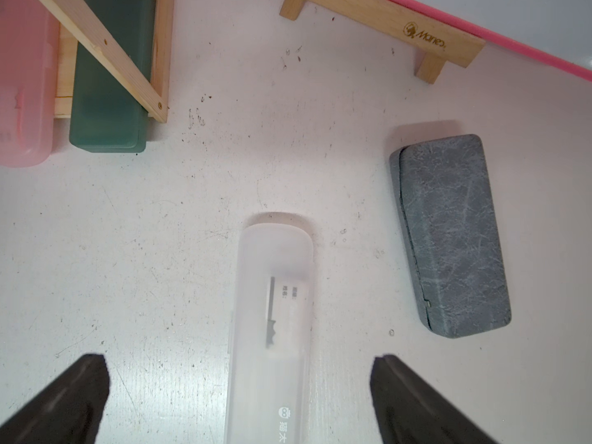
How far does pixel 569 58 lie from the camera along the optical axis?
26.2 centimetres

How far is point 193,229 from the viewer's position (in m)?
0.283

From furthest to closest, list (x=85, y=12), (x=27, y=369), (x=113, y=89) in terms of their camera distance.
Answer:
(x=27, y=369) → (x=113, y=89) → (x=85, y=12)

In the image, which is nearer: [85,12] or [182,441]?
[85,12]

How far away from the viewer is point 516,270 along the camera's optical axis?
306 millimetres

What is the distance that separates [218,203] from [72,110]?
170mm

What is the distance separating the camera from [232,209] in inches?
11.36

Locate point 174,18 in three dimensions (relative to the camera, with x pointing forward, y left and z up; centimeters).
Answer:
(29.9, 14.3, 22.4)

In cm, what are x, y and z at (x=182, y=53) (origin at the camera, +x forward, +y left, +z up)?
(29.6, 13.2, 18.3)

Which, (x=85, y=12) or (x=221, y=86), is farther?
(x=221, y=86)

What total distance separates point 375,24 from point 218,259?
254 mm

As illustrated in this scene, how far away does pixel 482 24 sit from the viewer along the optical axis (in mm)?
259

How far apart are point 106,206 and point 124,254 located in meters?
0.055

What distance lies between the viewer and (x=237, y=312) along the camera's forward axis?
27.6cm

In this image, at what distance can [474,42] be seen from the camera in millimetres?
255

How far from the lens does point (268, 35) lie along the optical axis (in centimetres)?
30.5

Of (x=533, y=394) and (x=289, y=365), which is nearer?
(x=289, y=365)

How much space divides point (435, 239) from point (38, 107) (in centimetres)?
41.0

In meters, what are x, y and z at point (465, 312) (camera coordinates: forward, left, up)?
(0.271, -0.140, -0.072)

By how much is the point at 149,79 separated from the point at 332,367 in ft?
1.086

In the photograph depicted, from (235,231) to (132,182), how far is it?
0.129m

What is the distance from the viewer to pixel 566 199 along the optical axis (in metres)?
0.314

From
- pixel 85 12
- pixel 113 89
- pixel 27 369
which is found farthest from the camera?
pixel 27 369
